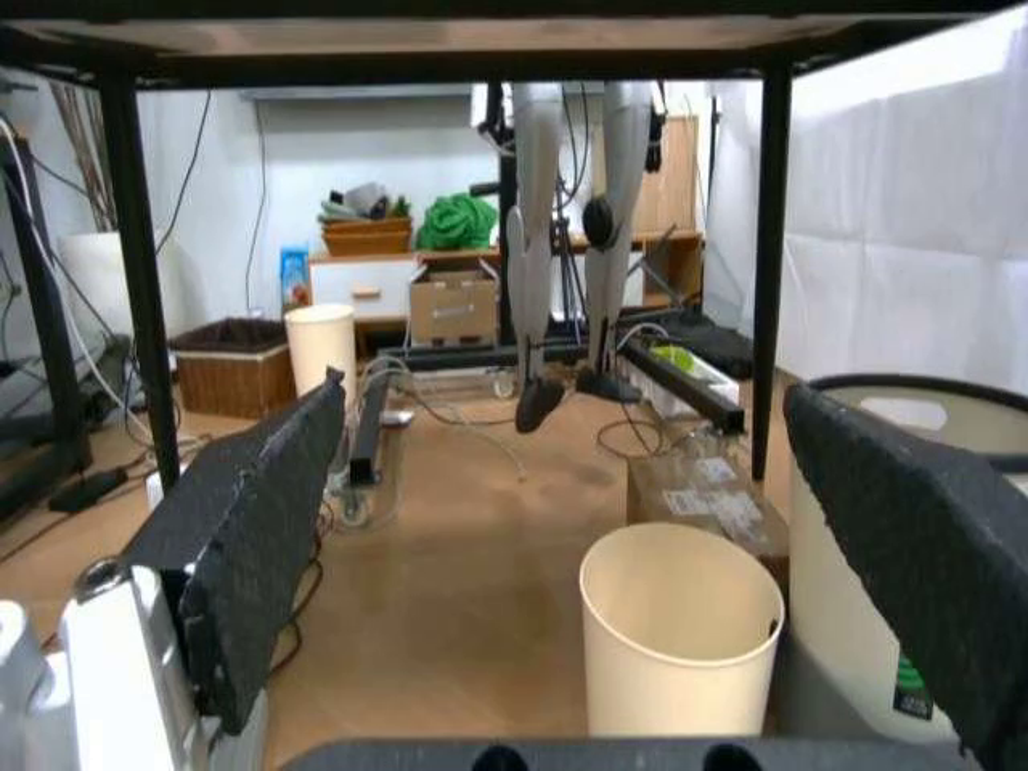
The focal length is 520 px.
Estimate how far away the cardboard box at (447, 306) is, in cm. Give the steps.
Physical size ≈ 34.4 cm
Edges: (412, 307), (497, 305)
Apparent size = √((497 − 412)² + (307 − 305)²) = 85 px
Depth = focal length × physical size ÷ apparent size = 520 × 34.4 ÷ 85 = 210.4 cm
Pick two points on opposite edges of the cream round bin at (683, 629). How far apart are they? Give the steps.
Physical size ≈ 21.9 cm
Edges: (585, 629), (779, 629)
Apparent size = 779 − 585 = 194 px
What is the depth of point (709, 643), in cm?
66.9
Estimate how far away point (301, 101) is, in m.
2.348
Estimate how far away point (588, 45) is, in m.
0.746
